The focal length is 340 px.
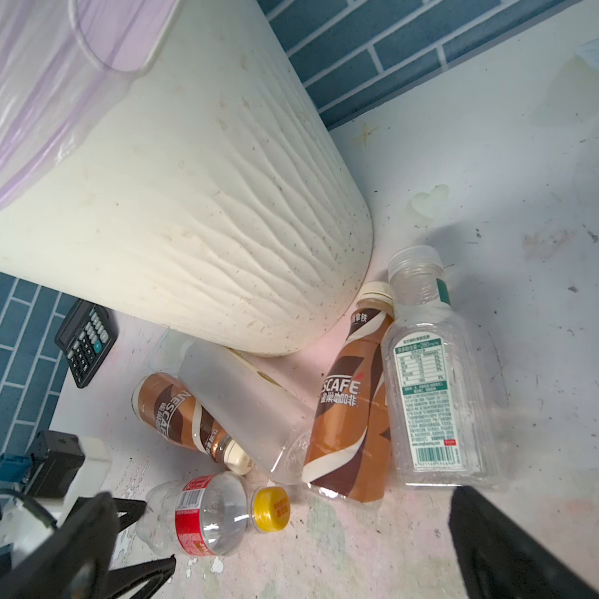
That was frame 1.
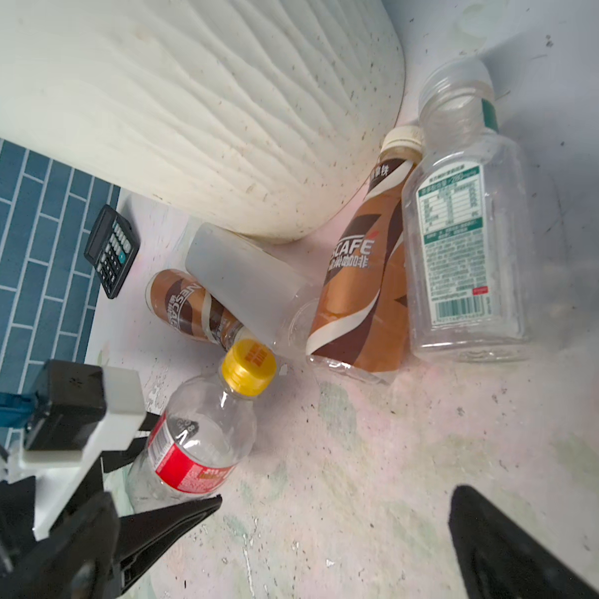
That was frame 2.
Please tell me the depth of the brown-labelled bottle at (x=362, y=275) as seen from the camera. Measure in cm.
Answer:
19.8 cm.
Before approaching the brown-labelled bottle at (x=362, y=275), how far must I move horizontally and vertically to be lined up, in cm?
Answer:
Right 5.1 cm, up 1.7 cm.
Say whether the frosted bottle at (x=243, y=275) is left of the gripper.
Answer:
Yes.
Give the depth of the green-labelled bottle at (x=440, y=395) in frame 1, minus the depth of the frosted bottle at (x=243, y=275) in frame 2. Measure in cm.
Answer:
-7.4 cm.
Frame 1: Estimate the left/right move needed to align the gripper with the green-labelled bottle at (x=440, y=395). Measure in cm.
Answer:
Right 9.9 cm.
